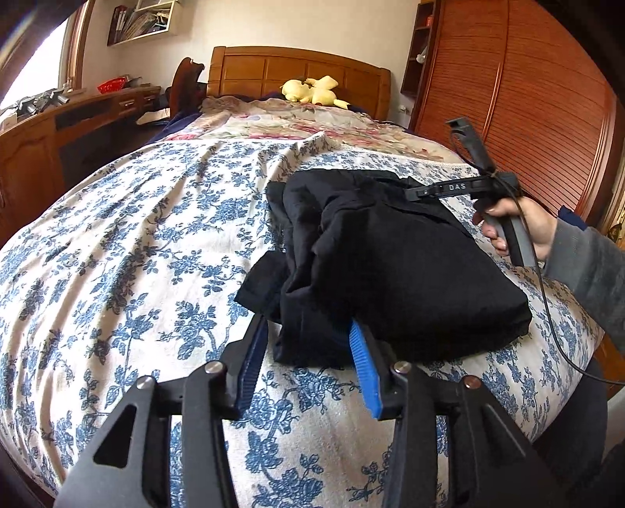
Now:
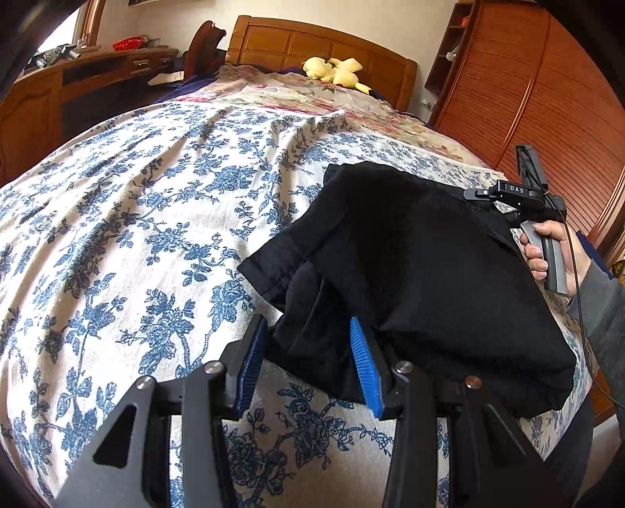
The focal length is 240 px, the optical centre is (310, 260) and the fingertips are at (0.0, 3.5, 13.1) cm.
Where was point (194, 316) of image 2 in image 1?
[216, 316]
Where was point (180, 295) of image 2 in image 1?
[203, 303]
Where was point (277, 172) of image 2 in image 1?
[267, 201]
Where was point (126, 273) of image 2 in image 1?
[157, 292]
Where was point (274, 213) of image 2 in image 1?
[269, 234]
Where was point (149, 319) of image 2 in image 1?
[180, 322]
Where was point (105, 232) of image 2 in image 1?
[132, 262]
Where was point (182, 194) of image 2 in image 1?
[191, 227]
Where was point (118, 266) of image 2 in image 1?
[149, 287]
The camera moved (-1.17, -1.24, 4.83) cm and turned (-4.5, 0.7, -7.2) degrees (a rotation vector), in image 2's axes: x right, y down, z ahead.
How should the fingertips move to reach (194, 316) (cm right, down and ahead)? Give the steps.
Same point in image 1: (216, 316)
Lens distortion: noticeable, but triangulation still works here
With the camera's turn undone = (216, 316) rotated by (4.5, -0.7, 7.2) degrees = (209, 284)
Parallax in y = 284 - 316 = -32 px
Pixels from centre = 284 - 260 = 24 px
Depth = (focal length * move down - pixels from centre * move ahead) / parallax = (240 * (-1.24) - 24 * 4.83) / (-32) = (-297.6 - 115.92) / (-32) = -413.52 / (-32) = 12.9 cm
Right of the camera ~ -7.0 cm
Down from the camera ~ 3.4 cm
Offset = (right, down, depth) - fingertips = (-7.0, 3.4, 12.9) - (0.0, 3.5, 13.1) = (-7.0, -0.1, -0.2) cm
Between the fingers? no
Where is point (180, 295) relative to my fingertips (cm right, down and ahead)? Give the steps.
Same point in image 1: (203, 303)
Lens distortion: noticeable, but triangulation still works here
With the camera's turn undone = (203, 303) rotated by (4.5, -0.7, 7.2) degrees = (197, 270)
Parallax in y = 270 - 295 = -25 px
Pixels from centre = 270 - 260 = 10 px
Depth = (focal length * move down - pixels from centre * move ahead) / parallax = (240 * (-1.24) - 10 * 4.83) / (-25) = (-297.6 - 48.3) / (-25) = -345.9 / (-25) = 13.8 cm
Right of the camera ~ -8.5 cm
Down from the camera ~ 2.3 cm
Offset = (right, down, depth) - fingertips = (-8.5, 2.3, 13.8) - (0.0, 3.5, 13.1) = (-8.5, -1.2, 0.7) cm
Between the fingers? no
